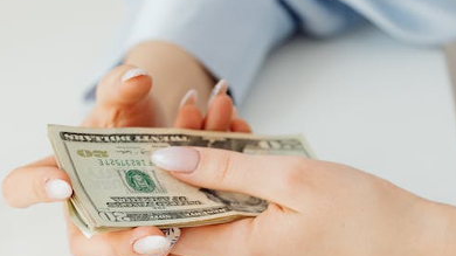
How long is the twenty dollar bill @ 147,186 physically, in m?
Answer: 0.133 m
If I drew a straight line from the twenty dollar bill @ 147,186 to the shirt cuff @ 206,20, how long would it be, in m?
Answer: 0.220 m
